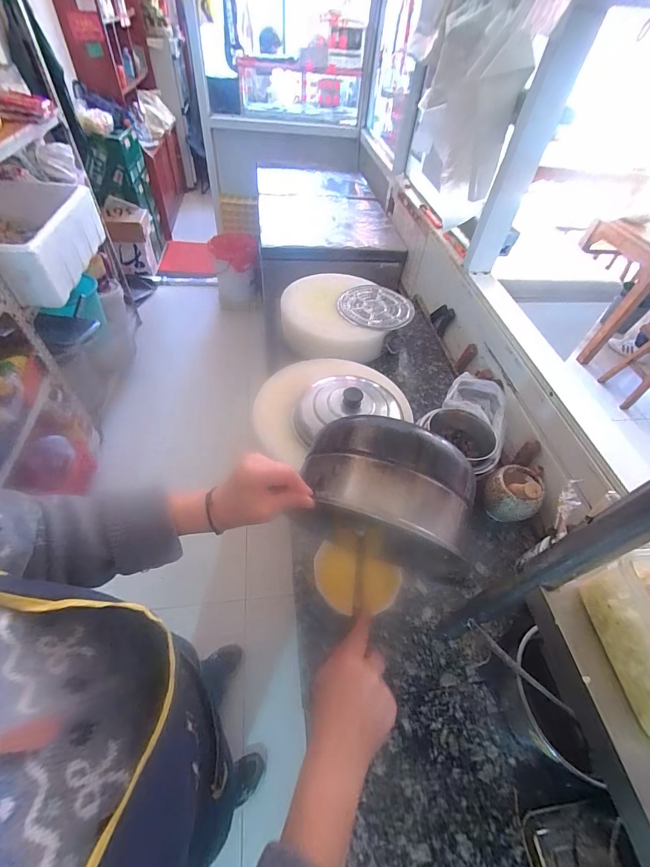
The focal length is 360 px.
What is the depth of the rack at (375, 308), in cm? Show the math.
Endpoints: (340, 295), (412, 320)
Physical span: about 24.5 cm
Span in the image = sqrt((412 - 340)^2 + (320 - 295)^2) = 76 px
Distance from the camera = focal length * physical span / span in the image = 360 * 24.5 / 76 = 116.1 cm
